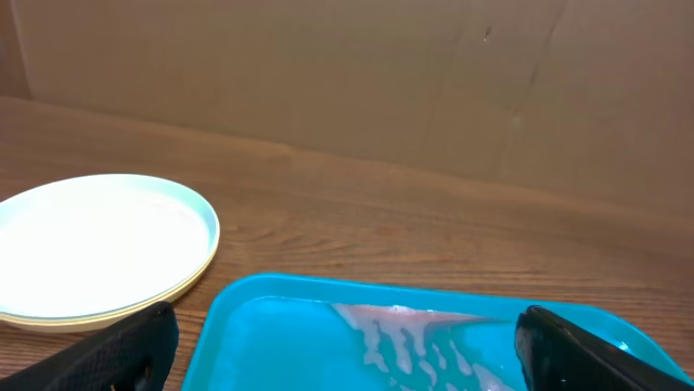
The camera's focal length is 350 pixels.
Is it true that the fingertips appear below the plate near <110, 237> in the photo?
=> Yes.
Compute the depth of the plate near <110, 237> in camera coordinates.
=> 32.8 centimeters.
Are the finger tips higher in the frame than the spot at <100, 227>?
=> No.
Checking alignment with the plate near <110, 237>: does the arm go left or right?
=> Left.
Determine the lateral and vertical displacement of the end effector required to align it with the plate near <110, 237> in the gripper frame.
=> Left 22.4 centimeters and down 10.7 centimeters.
